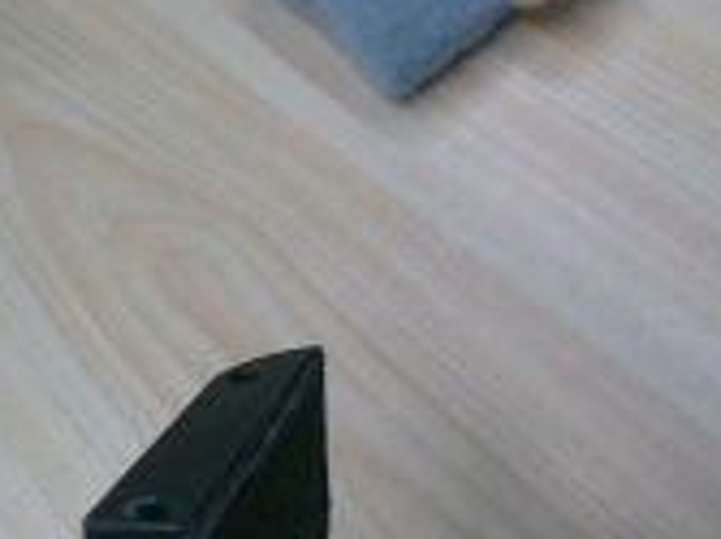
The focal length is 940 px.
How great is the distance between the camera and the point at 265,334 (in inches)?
6.41

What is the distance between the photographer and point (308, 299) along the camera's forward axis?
0.164 m

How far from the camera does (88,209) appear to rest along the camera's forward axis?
0.190 meters

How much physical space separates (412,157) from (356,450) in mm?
55

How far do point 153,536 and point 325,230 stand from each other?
0.107 metres

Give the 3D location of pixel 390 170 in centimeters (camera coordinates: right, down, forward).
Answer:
(0.6, -1.8, 17.1)

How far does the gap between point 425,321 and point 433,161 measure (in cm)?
3.2

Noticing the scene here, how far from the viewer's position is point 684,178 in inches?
5.96

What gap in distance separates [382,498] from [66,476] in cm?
5.5

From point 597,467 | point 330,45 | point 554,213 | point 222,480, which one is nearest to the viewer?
point 222,480

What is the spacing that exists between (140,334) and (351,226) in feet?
0.136

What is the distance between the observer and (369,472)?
14.4cm

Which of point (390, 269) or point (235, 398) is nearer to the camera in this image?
point (235, 398)

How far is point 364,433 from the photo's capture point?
14.8 cm

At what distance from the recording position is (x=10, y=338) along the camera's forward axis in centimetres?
18.0

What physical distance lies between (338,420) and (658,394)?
0.166 feet

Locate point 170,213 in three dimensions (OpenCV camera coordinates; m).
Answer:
(-0.034, -0.010, 0.183)

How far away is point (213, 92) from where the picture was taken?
0.195 metres

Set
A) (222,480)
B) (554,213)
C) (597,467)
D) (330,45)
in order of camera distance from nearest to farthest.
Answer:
(222,480)
(597,467)
(554,213)
(330,45)

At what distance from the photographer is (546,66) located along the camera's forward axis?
0.564 ft

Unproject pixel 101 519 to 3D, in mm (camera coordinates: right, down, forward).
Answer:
(-18, 18, 68)

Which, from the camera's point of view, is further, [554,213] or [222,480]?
[554,213]

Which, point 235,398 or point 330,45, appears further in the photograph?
point 330,45
